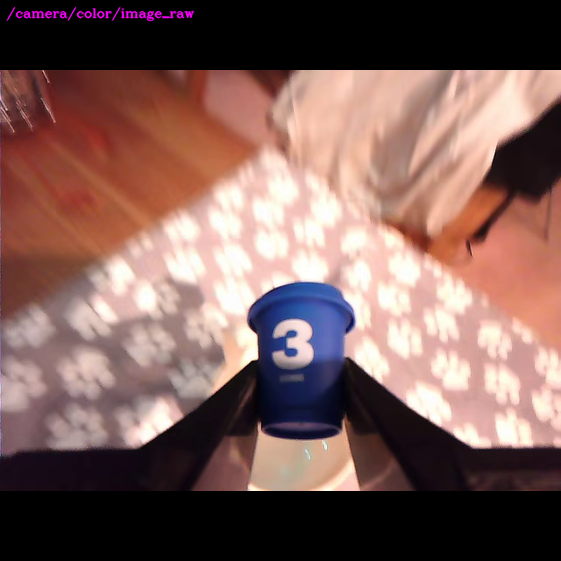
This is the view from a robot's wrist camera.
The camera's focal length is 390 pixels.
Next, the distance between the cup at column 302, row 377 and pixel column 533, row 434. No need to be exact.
I'd say 0.29 meters.

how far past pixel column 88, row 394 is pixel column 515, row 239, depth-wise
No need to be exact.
The gap is 1.34 meters.

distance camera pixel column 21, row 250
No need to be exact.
About 0.32 meters.

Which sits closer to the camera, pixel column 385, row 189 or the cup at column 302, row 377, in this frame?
Looks like the cup at column 302, row 377.

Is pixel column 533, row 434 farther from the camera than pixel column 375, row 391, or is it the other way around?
My answer is pixel column 533, row 434.

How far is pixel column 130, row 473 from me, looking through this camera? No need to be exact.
Estimated at 0.06 meters.

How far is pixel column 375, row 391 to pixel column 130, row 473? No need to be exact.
I get 0.06 meters.

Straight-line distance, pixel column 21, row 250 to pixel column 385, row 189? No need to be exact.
Somewhere around 0.43 meters.

